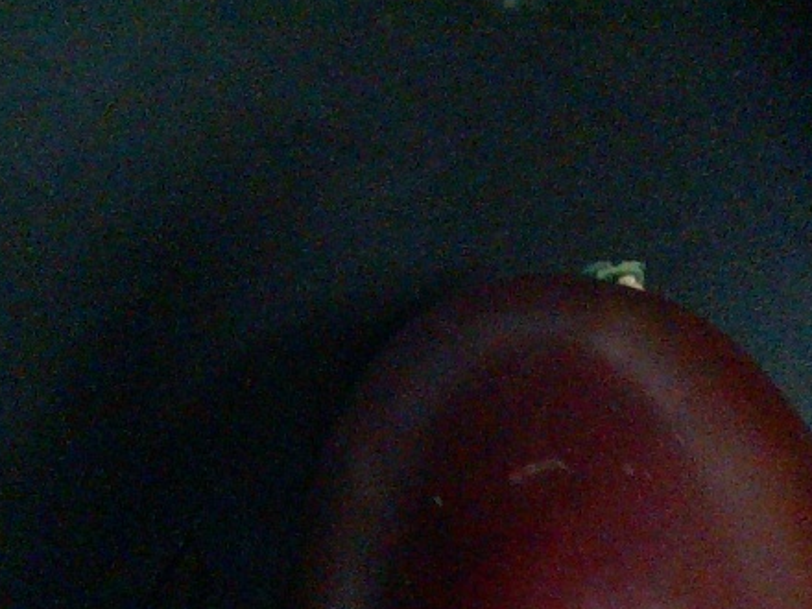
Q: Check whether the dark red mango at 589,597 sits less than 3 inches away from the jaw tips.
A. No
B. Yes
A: B
